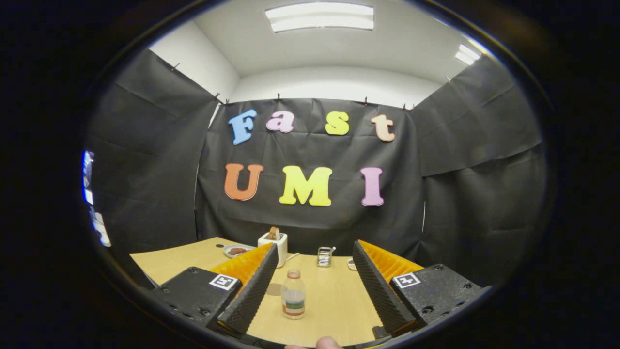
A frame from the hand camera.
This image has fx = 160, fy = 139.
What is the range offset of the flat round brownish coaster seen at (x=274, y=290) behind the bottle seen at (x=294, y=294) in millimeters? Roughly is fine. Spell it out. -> One hundred thirty-three millimetres.
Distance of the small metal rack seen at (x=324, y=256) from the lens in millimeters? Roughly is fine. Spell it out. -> Seven hundred twenty-eight millimetres.
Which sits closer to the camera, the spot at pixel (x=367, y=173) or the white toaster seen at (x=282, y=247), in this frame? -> The white toaster seen at (x=282, y=247).
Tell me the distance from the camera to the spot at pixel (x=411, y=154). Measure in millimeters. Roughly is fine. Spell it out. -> One thousand seventy millimetres.
